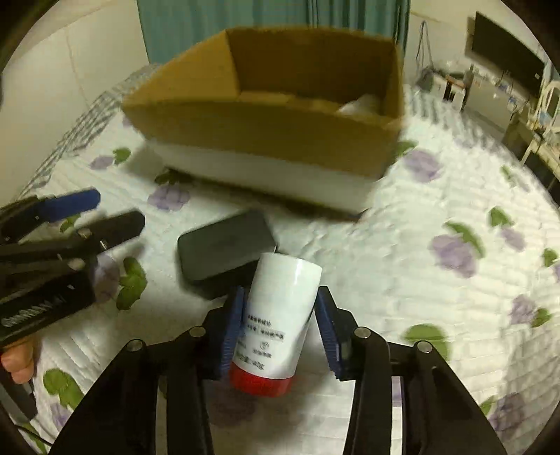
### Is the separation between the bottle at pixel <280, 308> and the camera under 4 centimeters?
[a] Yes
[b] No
[b] No

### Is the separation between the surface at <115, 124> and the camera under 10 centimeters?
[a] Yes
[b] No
[b] No

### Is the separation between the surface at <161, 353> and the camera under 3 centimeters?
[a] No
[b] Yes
[a] No

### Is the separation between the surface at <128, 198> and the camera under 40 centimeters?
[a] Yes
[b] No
[a] Yes

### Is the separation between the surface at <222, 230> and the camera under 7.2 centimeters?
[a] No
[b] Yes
[a] No

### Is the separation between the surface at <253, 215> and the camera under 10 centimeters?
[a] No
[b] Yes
[a] No

